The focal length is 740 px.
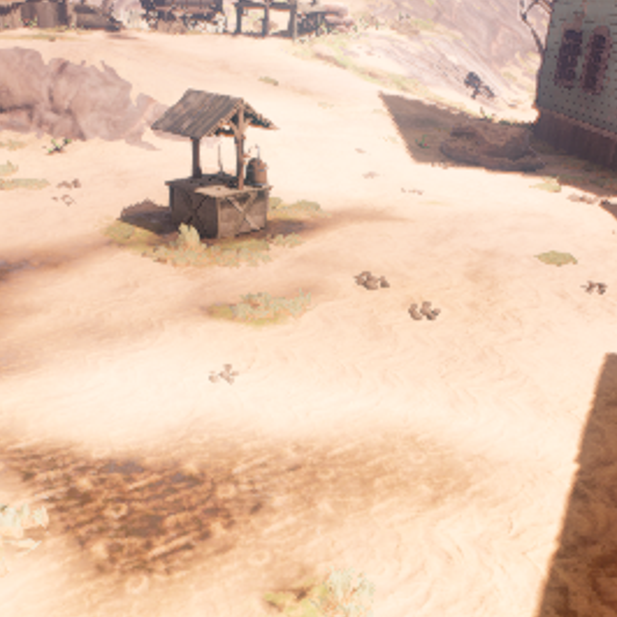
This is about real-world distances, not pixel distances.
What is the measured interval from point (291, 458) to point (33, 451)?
8.25 feet

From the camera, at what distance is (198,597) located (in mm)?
5275

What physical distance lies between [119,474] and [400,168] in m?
16.0

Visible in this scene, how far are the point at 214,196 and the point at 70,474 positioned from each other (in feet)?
26.3

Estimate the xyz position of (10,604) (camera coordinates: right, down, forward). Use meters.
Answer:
(-2.20, 2.18, 5.13)

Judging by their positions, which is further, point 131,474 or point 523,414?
point 523,414

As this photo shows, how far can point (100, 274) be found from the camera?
12.3m

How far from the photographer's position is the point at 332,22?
38001 millimetres

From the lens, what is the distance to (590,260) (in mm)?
13681

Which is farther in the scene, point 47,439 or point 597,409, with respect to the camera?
point 597,409

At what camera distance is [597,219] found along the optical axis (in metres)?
16.7

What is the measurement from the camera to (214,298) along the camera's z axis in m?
11.2

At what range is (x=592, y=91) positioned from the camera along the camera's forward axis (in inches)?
911

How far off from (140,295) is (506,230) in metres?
7.80

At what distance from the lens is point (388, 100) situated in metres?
28.6

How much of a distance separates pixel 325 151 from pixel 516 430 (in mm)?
15007

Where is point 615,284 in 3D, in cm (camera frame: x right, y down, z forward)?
(504, -29, 1255)

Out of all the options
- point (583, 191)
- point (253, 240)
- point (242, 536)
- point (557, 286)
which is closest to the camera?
point (242, 536)

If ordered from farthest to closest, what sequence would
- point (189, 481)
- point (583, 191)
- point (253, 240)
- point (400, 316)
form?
1. point (583, 191)
2. point (253, 240)
3. point (400, 316)
4. point (189, 481)

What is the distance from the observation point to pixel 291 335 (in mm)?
9946

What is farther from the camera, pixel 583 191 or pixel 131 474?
pixel 583 191

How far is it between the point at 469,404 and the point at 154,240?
7.79 meters

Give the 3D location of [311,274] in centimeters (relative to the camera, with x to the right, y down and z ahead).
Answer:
(5, -44, 1236)
